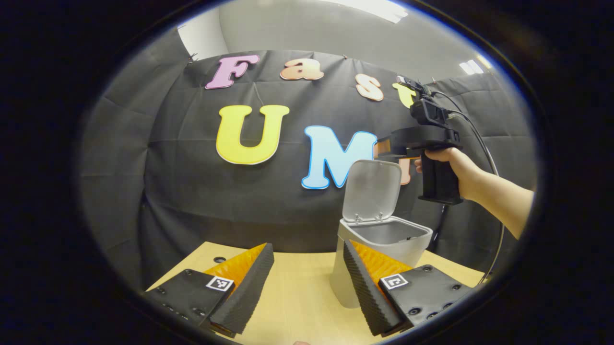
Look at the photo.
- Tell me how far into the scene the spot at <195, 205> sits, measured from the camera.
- Around 56.3 cm.
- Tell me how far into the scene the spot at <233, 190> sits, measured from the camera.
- Around 59.2 cm.
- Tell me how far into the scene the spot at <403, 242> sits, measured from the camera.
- Around 21.5 cm.
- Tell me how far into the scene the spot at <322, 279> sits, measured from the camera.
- Around 42.8 cm.
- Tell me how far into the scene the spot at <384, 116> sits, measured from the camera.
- Around 70.9 cm.
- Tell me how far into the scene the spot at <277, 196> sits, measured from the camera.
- Around 61.7 cm.
